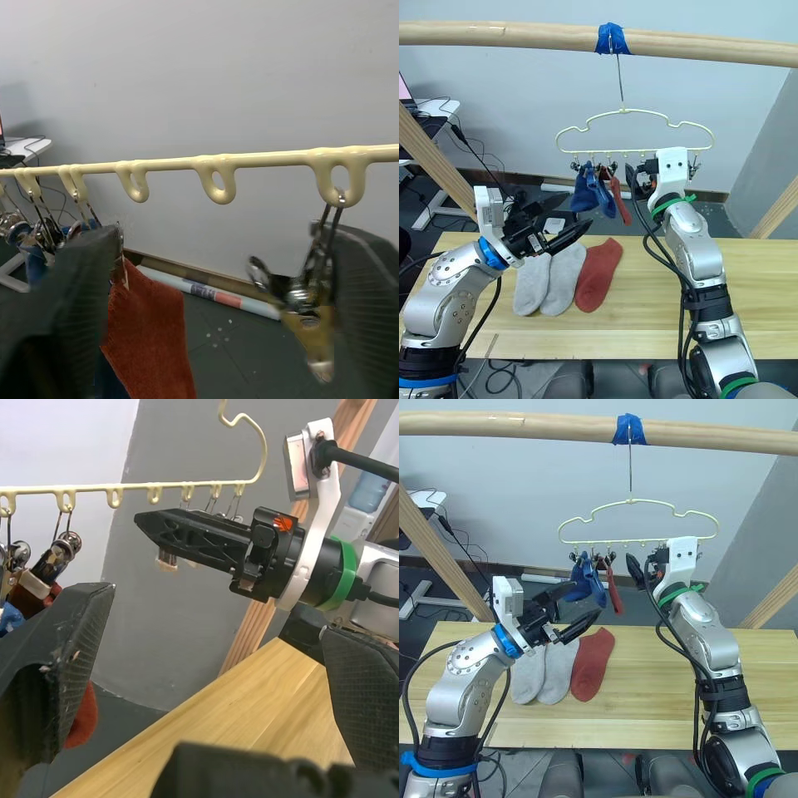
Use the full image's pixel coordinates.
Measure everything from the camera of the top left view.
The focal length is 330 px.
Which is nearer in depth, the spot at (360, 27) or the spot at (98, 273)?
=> The spot at (98, 273)
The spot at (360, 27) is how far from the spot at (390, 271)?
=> 77.9 cm
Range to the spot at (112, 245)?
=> 10.0 cm
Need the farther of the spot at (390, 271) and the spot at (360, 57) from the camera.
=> The spot at (360, 57)
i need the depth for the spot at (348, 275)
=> 8.7 cm
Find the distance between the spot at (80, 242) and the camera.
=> 8.7 cm
